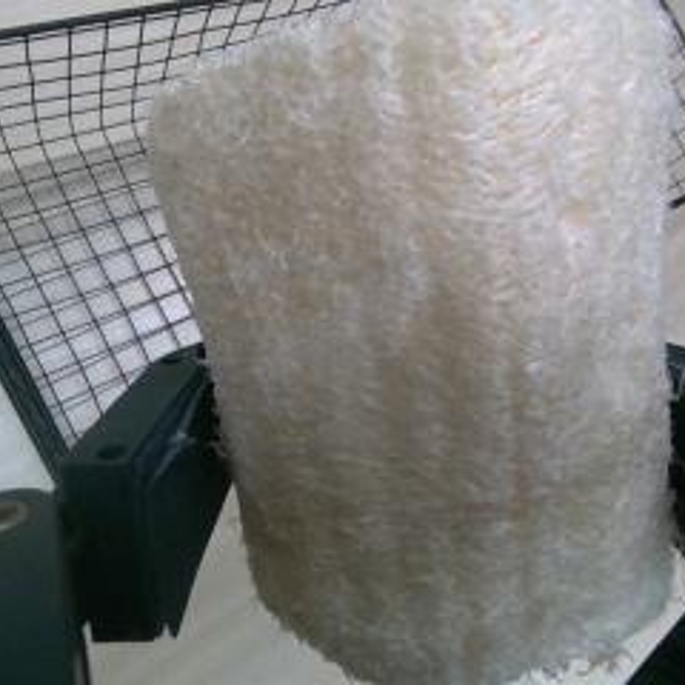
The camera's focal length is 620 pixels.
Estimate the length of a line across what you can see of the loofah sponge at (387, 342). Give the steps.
True size ~ 5.2 cm
Endpoints: (209, 342), (663, 342)
Size in the image = 663 - 209 = 454 px
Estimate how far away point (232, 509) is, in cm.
25.6
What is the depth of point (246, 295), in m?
0.067
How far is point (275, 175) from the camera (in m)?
0.061
